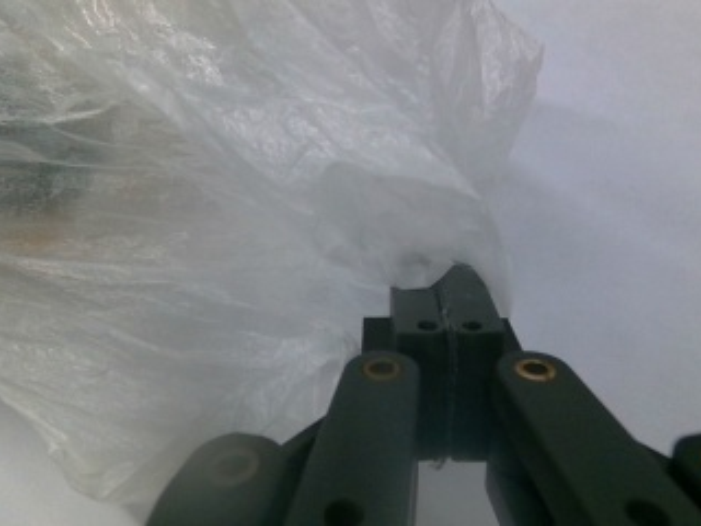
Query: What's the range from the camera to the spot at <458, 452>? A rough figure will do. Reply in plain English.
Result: 3 inches.
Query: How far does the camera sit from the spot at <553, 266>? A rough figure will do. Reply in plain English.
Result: About 6 inches.
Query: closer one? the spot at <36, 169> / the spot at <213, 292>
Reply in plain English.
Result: I'd say the spot at <213, 292>.
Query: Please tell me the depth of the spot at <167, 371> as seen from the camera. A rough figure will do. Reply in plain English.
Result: It's 6 inches away.
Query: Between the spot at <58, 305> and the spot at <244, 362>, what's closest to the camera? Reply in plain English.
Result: the spot at <244, 362>
